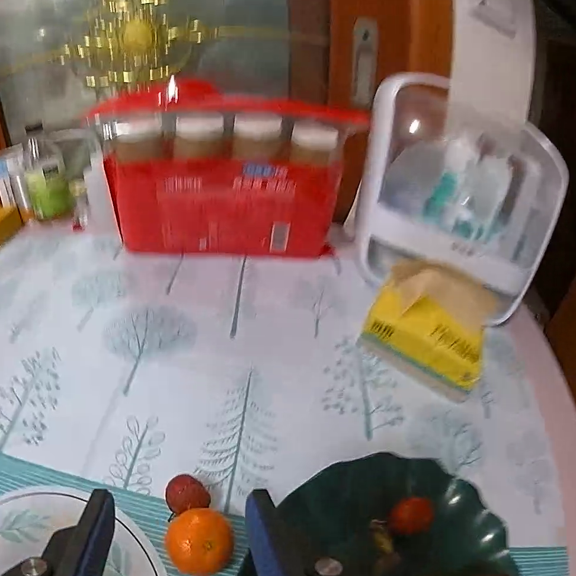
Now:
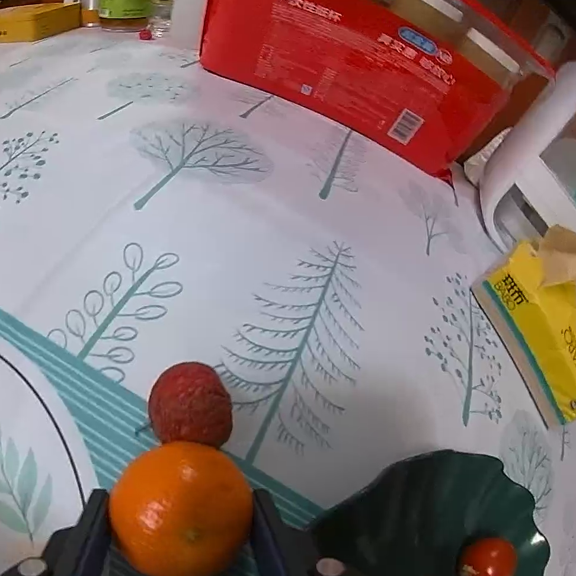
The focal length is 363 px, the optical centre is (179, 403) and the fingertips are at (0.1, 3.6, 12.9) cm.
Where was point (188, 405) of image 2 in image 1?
[184, 495]
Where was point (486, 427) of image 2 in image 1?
[390, 433]
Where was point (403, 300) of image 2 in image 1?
[300, 383]
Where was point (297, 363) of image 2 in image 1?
[239, 452]
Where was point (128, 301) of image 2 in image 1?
[139, 451]
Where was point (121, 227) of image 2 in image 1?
[121, 409]
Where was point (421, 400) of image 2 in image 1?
[327, 440]
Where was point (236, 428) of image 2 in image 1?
[213, 498]
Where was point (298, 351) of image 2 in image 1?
[238, 445]
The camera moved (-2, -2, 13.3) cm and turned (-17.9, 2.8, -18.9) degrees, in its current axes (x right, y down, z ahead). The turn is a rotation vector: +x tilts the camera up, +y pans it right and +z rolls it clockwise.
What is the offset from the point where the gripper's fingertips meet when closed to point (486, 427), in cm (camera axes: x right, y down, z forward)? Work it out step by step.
Match in image 1: (390, 433)
Lens distortion: too large to triangulate
Estimated depth ~ 16.6 cm
Right of the camera ~ 19.2 cm
Down from the camera ~ 1.5 cm
Offset = (right, down, depth) - fingertips = (19.2, 1.5, 16.6) - (0.1, 3.6, 12.9) = (19.1, -2.1, 3.7) cm
Between the fingers? no
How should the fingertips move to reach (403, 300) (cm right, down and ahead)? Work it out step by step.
Match in image 1: (300, 383)
Lens distortion: too large to triangulate
Estimated depth ~ 18.3 cm
Right of the camera ~ 13.5 cm
Down from the camera ~ -6.2 cm
Offset = (right, down, depth) - fingertips = (13.5, -6.2, 18.3) - (0.1, 3.6, 12.9) = (13.4, -9.8, 5.4) cm
Between the fingers? no
